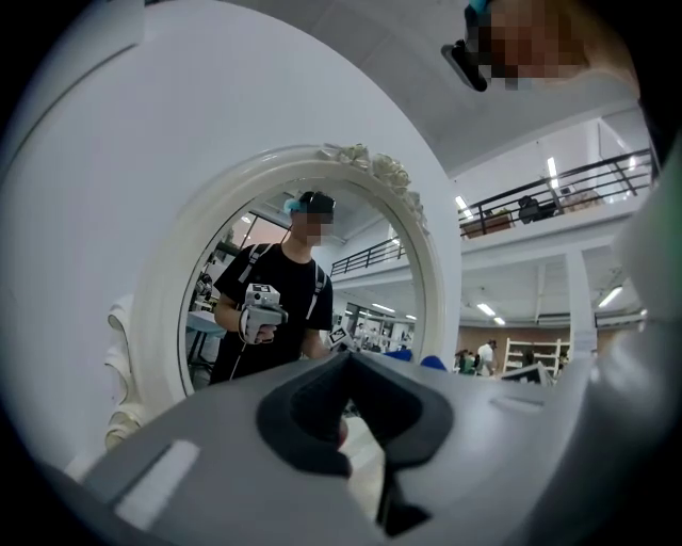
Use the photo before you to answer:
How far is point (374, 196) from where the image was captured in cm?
32.6

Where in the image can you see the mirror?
(309, 288)

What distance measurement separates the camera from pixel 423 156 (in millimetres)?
556

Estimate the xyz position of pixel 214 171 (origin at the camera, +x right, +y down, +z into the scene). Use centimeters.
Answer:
(-16.6, -13.0, 15.2)

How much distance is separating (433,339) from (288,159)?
0.467 m

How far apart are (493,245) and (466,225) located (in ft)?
2.942

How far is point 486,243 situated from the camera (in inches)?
71.21

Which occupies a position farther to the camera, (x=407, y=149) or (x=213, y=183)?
(x=407, y=149)

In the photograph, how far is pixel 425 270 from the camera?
1.191 feet

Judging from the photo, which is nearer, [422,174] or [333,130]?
[333,130]

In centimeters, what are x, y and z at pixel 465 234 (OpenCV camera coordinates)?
(217.5, -69.7, 247.1)

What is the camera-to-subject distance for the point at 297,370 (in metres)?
0.077

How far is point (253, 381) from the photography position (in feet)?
0.203

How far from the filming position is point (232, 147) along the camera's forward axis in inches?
6.62

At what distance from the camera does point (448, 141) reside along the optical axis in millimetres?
2507

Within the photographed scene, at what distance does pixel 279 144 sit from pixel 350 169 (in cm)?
12.8

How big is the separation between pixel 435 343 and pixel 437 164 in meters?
0.808

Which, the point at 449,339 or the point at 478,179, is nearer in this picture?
the point at 449,339
